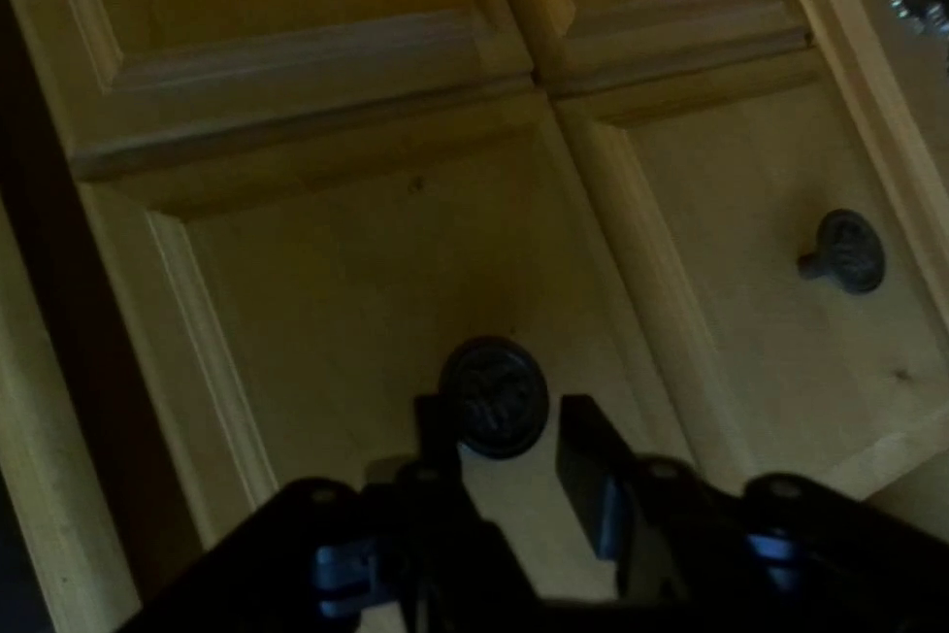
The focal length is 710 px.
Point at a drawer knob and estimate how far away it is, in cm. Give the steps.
Location: (494, 390)
Opposite edges: (473, 339), (519, 454)
Span in the image = sqrt((519 - 473)^2 + (454 - 339)^2) = 124 px
Physical span: about 3.0 cm
Depth = focal length * physical span / span in the image = 710 * 3.0 / 124 = 17.2 cm
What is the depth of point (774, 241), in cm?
25.7
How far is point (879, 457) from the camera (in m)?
0.259
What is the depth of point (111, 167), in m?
0.179
